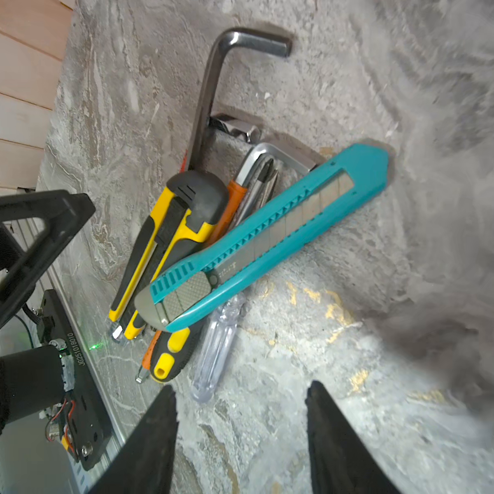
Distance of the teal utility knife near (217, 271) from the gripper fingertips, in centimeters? Something like 7.0 centimeters.
